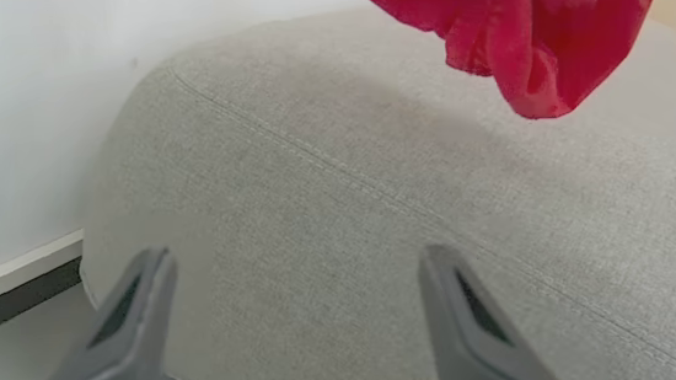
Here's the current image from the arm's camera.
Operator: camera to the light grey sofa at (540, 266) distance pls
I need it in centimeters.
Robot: In camera coordinates, the light grey sofa at (540, 266) has a depth of 34.4 cm.
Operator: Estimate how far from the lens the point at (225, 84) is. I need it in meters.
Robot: The camera sees the point at (225, 84) at a depth of 0.422 m.
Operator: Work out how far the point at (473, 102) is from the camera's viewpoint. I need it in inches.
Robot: The depth of the point at (473, 102) is 17.5 in.
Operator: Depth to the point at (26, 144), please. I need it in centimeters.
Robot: The point at (26, 144) lies at roughly 51.1 cm from the camera.
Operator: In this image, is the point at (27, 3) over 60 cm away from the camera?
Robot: No.
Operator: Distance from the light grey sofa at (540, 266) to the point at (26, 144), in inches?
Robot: The point at (26, 144) and the light grey sofa at (540, 266) are 17.0 in apart.
